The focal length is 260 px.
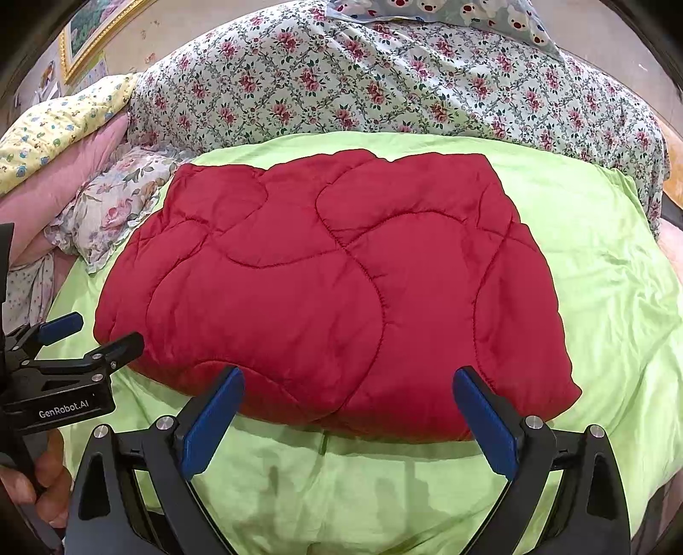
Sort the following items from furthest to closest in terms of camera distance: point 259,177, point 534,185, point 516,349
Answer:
1. point 534,185
2. point 259,177
3. point 516,349

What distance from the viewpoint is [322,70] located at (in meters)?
0.407

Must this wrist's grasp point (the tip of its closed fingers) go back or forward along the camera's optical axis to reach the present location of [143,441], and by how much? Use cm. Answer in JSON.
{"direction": "back", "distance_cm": 7.7}

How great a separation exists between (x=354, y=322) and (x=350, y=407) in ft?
0.172

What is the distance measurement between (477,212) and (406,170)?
0.082 metres

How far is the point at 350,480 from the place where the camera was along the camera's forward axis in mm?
170

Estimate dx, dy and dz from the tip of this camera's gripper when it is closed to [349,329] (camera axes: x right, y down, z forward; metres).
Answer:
(0.000, -0.015, 0.031)

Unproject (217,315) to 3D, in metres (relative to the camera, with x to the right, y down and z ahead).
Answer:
(-0.092, 0.015, 0.172)

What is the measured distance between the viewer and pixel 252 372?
0.522ft

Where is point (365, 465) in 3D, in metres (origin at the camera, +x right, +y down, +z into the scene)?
(0.015, 0.135, 0.176)

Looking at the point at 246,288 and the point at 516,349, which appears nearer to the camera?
the point at 516,349

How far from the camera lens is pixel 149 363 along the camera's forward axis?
0.185 m

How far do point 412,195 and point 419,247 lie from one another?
0.206ft

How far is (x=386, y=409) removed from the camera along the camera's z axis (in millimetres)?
145

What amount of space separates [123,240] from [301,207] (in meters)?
0.512

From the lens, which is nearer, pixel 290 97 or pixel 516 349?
pixel 516 349

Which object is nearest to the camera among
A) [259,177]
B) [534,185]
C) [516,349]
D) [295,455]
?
[516,349]

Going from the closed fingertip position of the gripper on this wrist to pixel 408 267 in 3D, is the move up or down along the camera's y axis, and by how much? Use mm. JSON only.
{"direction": "up", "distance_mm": 54}

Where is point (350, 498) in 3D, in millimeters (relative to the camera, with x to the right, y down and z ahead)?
(3, 158, 159)

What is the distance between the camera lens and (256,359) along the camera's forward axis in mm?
159

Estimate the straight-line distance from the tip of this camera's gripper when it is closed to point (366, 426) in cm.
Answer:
5.6

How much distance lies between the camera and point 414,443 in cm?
17.8

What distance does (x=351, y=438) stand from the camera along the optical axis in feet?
0.637

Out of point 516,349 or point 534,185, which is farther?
point 534,185

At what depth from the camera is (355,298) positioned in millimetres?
170

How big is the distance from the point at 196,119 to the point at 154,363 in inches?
24.79

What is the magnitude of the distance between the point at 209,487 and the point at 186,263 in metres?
0.207
